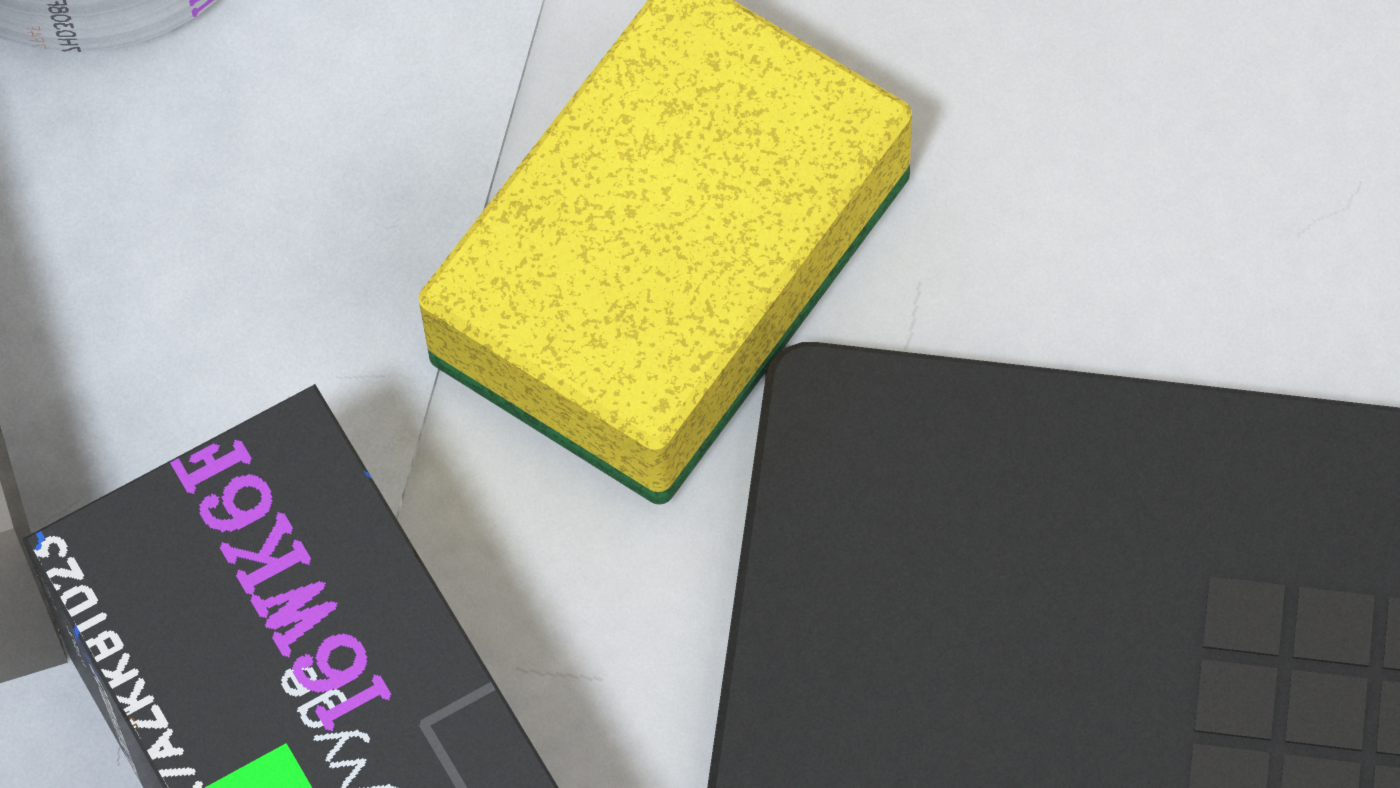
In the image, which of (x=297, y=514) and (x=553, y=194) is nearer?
(x=297, y=514)

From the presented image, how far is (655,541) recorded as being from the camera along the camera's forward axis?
1035 millimetres

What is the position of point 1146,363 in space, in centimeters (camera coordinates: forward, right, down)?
(105.0, 9.8, -0.7)

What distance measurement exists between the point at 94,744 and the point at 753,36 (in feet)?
0.688

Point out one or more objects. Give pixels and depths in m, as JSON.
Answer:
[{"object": "sponge", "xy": [667, 238], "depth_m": 1.026}]

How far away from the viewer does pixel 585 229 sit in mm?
1027

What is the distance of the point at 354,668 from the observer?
3.111 ft

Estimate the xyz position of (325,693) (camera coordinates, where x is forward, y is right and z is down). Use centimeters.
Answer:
(94.6, -7.4, 5.9)

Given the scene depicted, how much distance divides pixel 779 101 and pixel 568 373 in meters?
0.079

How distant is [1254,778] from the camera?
996 mm

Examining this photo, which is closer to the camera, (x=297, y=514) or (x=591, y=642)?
(x=297, y=514)

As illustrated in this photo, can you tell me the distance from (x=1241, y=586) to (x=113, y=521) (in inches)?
9.42

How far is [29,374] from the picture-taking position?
41.44 inches

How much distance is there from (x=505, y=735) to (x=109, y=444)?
0.488 feet

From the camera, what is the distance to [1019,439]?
1.030 metres

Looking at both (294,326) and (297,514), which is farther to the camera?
(294,326)

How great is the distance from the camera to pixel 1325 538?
1019 millimetres

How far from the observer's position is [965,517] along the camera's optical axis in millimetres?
1023
